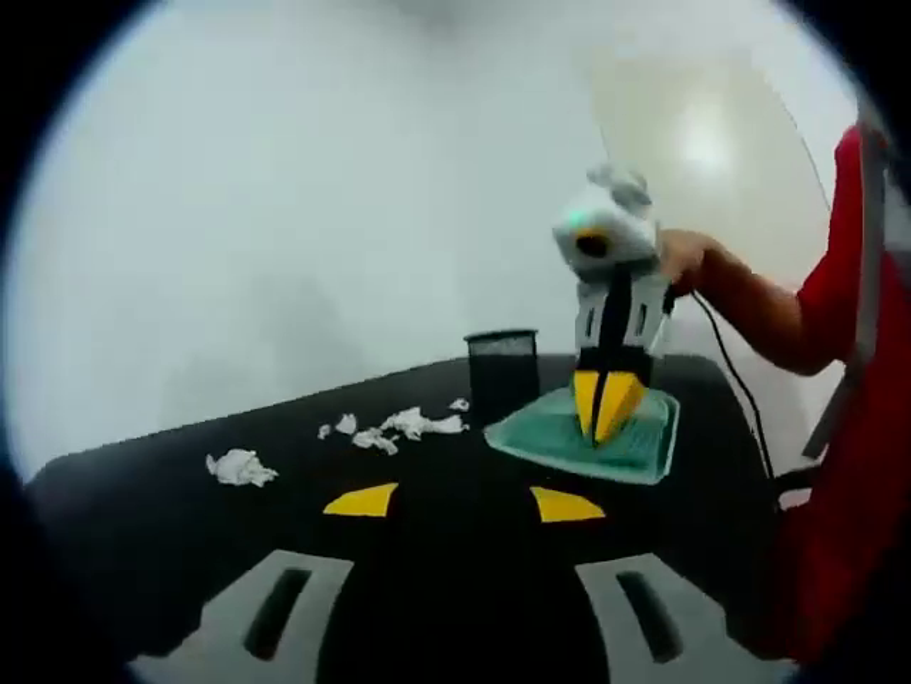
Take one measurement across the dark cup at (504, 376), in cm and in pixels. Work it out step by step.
Physical span ≈ 7.6 cm
Opposite edges: (470, 380), (536, 373)
Span in the image = sqrt((536 - 470)^2 + (380 - 373)^2) = 66 px
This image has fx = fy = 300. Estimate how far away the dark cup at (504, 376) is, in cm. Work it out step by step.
Depth = focal length * physical span / span in the image = 300 * 7.6 / 66 = 34.5 cm
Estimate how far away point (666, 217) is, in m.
0.544
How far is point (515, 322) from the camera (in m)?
0.861
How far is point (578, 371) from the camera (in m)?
0.216
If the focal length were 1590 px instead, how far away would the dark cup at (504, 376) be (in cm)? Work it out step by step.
Depth = focal length * physical span / span in the image = 1590 * 7.6 / 66 = 183.1 cm
